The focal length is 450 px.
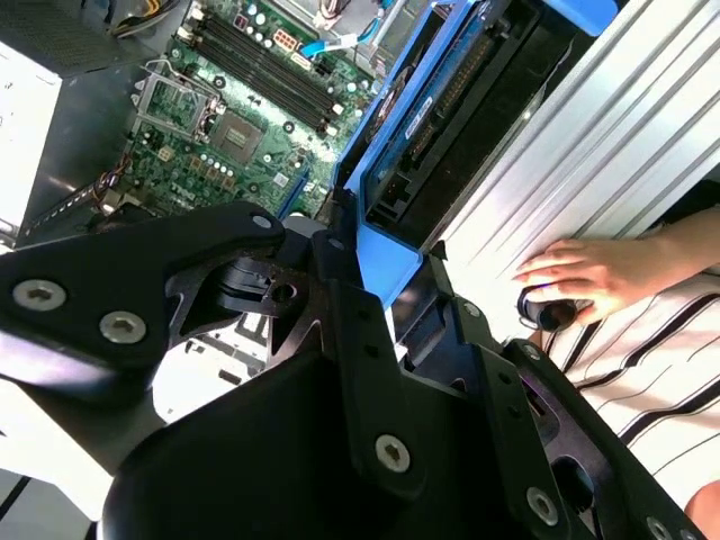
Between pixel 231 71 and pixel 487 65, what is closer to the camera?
pixel 487 65

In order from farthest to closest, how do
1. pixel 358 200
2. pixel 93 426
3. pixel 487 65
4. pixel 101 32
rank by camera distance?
pixel 101 32 → pixel 358 200 → pixel 487 65 → pixel 93 426

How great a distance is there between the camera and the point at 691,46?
39.9 cm

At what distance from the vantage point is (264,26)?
38.6 cm

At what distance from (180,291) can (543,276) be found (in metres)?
0.467

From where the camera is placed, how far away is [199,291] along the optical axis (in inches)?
4.01

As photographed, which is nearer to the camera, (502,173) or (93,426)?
(93,426)

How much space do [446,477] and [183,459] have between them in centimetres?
4.1

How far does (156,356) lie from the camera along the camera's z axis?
6.4 cm

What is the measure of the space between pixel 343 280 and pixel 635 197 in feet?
1.587

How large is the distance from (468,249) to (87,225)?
1.293 ft

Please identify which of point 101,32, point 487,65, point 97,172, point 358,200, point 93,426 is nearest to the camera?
point 93,426

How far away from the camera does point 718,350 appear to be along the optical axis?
0.506 meters

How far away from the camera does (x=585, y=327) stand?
58.7cm

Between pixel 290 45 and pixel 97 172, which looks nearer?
pixel 290 45

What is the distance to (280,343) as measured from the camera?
108 mm

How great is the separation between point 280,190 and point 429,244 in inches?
13.35

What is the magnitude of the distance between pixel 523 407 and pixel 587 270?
433mm

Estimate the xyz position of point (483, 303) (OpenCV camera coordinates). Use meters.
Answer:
(0.154, 0.044, 0.547)

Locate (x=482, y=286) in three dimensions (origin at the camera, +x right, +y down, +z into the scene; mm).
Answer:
(149, 22, 536)

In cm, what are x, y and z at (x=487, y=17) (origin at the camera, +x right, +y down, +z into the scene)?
(3.7, -7.1, 12.5)

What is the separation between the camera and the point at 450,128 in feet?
0.445

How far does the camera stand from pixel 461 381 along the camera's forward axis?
0.102m
